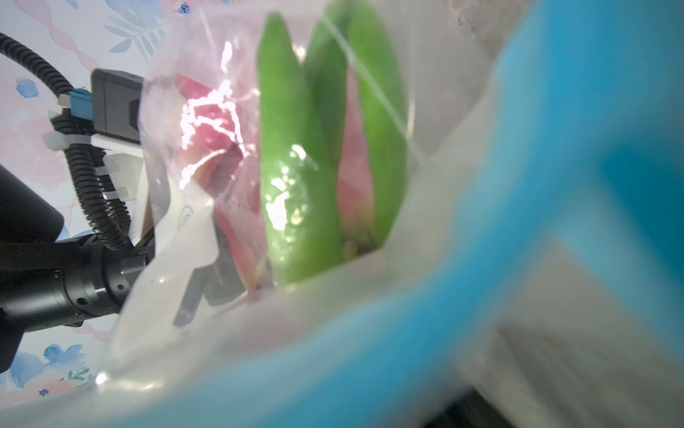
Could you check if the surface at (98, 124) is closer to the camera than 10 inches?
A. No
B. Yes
B
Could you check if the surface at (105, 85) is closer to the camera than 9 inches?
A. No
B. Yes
B
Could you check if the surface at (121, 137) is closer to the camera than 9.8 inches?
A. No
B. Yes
B
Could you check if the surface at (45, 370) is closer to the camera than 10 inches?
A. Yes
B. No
B
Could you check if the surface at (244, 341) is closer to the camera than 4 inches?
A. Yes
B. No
A
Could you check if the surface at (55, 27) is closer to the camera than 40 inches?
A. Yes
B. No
A
